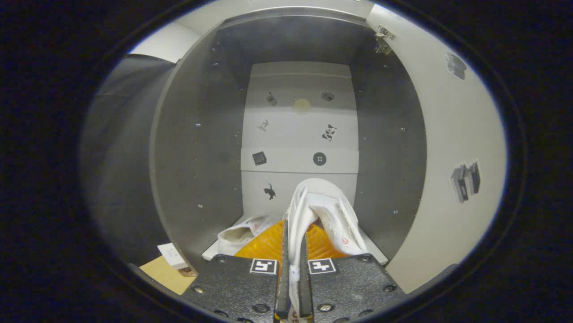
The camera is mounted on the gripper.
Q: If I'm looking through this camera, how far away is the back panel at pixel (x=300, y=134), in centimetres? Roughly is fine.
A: 40 centimetres
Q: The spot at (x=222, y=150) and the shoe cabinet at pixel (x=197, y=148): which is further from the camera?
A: The spot at (x=222, y=150)
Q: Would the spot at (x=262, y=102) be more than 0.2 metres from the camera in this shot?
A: Yes
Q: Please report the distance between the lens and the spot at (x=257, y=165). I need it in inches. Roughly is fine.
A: 16 inches
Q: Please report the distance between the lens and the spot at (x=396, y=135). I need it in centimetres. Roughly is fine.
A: 22 centimetres
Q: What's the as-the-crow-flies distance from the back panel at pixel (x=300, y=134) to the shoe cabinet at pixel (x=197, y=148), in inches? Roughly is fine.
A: 11 inches
